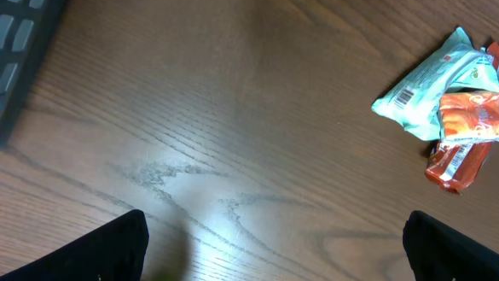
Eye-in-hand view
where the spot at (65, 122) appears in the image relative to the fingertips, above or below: above
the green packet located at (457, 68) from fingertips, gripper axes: 175 mm to the right, 7 mm up, 191 mm forward
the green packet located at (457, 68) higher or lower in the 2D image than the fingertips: higher
